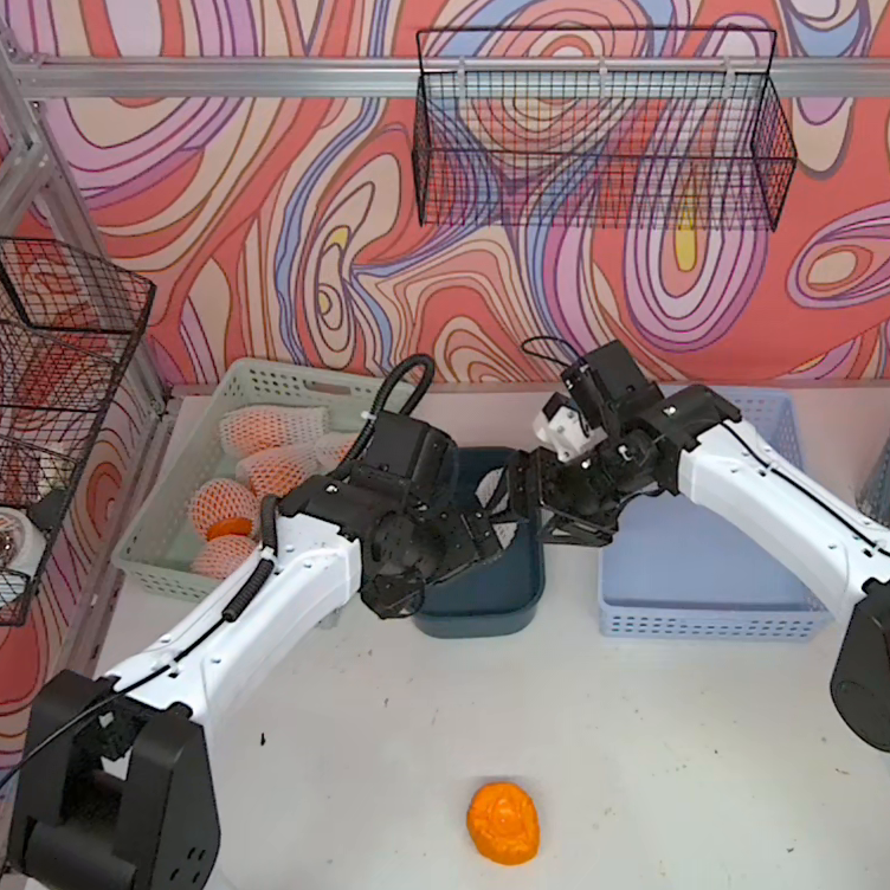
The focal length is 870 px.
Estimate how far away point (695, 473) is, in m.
0.66
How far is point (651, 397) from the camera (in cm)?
74.5
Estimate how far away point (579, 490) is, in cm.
79.4
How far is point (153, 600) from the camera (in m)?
0.99
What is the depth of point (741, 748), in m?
0.90
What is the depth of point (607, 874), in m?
0.83
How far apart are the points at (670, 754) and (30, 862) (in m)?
0.60
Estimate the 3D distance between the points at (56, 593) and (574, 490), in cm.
64.7
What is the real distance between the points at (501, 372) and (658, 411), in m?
0.59
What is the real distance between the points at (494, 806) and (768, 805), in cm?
27.6
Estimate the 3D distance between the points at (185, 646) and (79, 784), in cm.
9.5
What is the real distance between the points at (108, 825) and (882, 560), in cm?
48.1
